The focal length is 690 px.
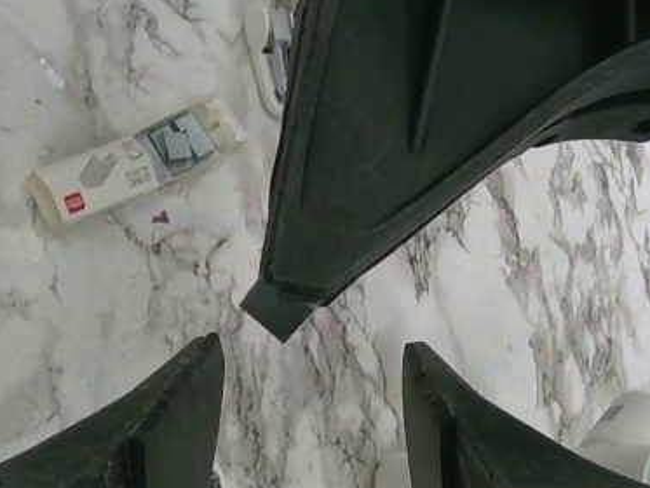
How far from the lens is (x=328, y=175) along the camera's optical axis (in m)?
0.123

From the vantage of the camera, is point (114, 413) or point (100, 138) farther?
point (100, 138)

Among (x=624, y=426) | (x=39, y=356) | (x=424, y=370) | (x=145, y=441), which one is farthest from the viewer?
(x=39, y=356)

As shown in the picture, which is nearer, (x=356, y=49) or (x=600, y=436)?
(x=356, y=49)

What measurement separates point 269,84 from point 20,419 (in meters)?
0.225

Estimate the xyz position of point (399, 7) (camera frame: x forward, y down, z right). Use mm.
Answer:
(134, -46, 15)

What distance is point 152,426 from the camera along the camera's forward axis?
0.318ft

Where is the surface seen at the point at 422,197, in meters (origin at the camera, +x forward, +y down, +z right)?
(0.126, -0.008, 0.018)

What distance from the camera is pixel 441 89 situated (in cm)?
13.3

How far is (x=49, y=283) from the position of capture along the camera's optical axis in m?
0.324

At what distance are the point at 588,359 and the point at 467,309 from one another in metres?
0.121

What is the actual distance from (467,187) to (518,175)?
0.403 meters

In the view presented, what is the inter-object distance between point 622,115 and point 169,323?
24.9 cm

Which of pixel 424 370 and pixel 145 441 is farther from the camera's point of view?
pixel 424 370

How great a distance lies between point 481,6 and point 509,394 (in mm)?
364

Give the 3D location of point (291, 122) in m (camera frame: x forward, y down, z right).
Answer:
(0.123, -0.022, -0.006)

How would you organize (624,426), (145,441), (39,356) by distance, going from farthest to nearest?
(39,356), (624,426), (145,441)

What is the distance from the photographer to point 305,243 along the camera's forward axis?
0.393 ft

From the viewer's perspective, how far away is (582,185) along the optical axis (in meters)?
0.551

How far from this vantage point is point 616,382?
516 mm

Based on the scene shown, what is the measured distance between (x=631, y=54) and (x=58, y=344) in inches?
10.84

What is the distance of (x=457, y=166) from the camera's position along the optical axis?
0.130 metres

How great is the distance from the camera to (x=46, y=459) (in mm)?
85
